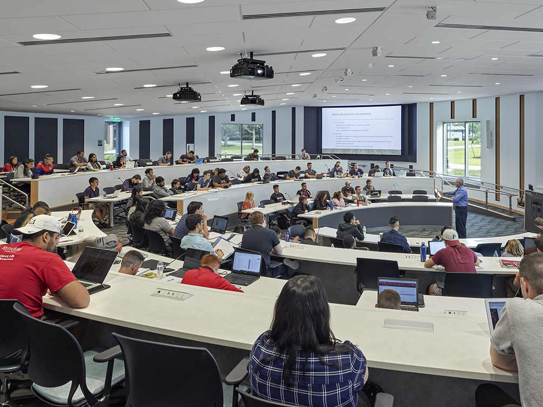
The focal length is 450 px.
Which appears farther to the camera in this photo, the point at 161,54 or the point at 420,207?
the point at 420,207

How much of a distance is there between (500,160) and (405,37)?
10217mm

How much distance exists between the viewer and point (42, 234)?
3192 mm

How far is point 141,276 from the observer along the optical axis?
13.8ft

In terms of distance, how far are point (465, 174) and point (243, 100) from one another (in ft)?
34.6

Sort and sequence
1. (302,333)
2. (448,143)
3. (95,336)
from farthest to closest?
(448,143)
(95,336)
(302,333)

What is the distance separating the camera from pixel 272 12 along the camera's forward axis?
4.55 m

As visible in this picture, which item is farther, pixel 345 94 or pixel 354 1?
pixel 345 94

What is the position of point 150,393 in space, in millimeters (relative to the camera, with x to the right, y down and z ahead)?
(-552, 885, 2206)

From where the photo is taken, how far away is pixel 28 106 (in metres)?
14.9

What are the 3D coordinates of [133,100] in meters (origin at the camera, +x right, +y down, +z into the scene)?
(-3.90, -2.98, 13.57)

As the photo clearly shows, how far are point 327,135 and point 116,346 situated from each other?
1802 cm

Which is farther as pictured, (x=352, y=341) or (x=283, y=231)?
(x=283, y=231)

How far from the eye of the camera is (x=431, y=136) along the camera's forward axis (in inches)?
679

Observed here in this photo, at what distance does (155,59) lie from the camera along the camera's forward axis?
6991 millimetres

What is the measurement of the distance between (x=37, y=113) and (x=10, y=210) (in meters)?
10.2

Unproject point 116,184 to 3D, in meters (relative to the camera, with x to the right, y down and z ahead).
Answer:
(-4.31, -0.55, 13.38)

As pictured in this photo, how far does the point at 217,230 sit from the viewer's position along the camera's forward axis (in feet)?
22.9

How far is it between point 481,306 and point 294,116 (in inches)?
687

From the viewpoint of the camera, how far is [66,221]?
22.1 feet

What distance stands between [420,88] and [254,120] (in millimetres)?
9704

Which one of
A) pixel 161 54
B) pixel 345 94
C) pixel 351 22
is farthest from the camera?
pixel 345 94

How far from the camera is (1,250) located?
303cm
